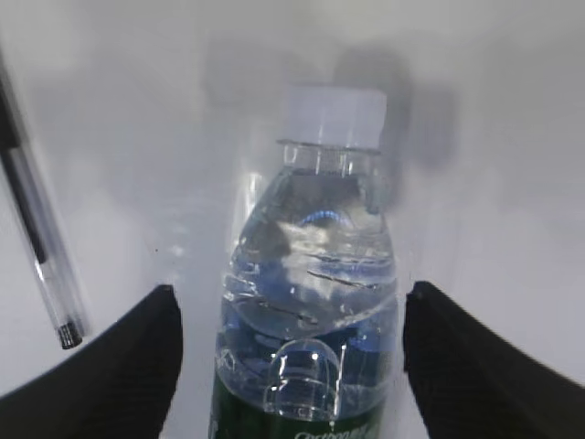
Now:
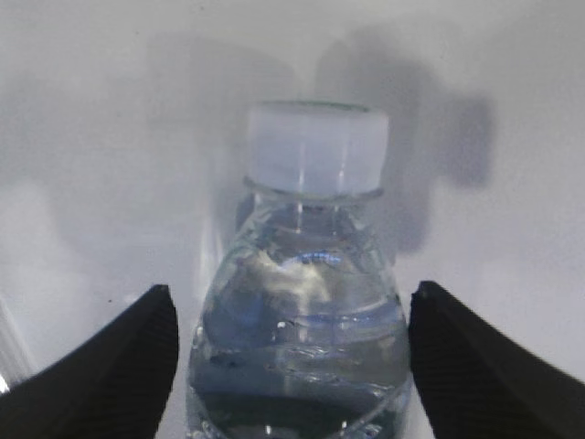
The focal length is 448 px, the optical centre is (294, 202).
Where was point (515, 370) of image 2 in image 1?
on the gripper
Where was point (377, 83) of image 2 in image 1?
[375, 80]
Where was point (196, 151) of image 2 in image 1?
[241, 122]
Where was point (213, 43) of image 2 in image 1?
[261, 46]
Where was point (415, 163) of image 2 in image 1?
[401, 140]
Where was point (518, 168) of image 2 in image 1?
[476, 148]
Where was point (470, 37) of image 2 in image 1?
[441, 50]
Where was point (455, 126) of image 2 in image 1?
[430, 114]
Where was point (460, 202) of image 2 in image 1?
[433, 172]
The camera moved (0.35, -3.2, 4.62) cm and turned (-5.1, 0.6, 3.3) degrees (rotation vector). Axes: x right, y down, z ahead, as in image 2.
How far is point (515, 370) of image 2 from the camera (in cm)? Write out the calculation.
In image 1: it moves with the camera, so can't triangulate
Estimated depth ≈ 7.7 cm
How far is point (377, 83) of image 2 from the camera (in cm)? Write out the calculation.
In image 1: (375, 80)
Lens distortion: small
With the camera's turn undone = (375, 80) rotated by (5.1, -0.6, -3.3) degrees = (364, 32)
Shift in y = 32 - 83 = -51 px
Pixels from centre = 32 - 202 = -170 px
Depth = (focal length * move down - pixels from centre * move ahead) / shift = (448 * (-3.2) - (-170) * 4.62) / (-51) = (-1433.6 - (-785.4)) / (-51) = -648.2 / (-51) = 12.7 cm
